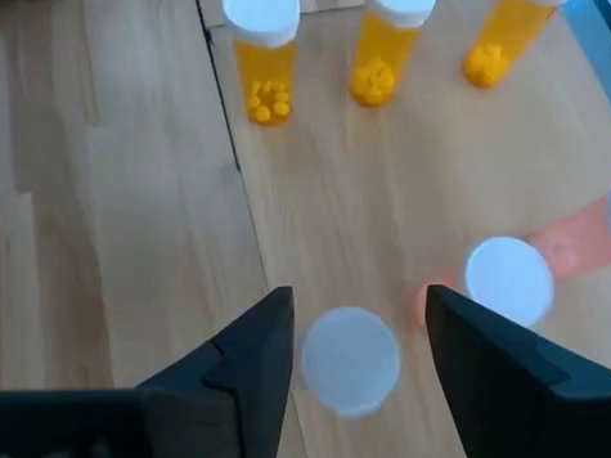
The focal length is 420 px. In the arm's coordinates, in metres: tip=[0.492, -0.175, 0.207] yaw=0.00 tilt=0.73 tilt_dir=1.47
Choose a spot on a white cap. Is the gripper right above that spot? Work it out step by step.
White cap: pixel (347, 359)
Going straight down, the gripper lands at: (366, 303)
Offset right in the image ≈ -0.005 m
Offset up in the image ≈ -0.014 m
Image right, in the arm's axes = (cos(yaw), sin(yaw)) = (cos(0.00), sin(0.00)) = (1.000, 0.000)
Image up, in the arm's axes = (-sin(yaw), cos(yaw)) = (0.000, 1.000)
Move = offset right × image right + offset up × image up = -0.005 × (1.000, 0.000) + (-0.014) × (0.000, 1.000) = (-0.005, -0.014) m
New position = tip + move = (0.492, -0.175) + (-0.005, -0.014) = (0.487, -0.189) m
Length of the move = √((-0.005)² + (-0.014)²) = 0.015 m
Lined up (within 0.02 m)? 0.015 < 0.02, so yes
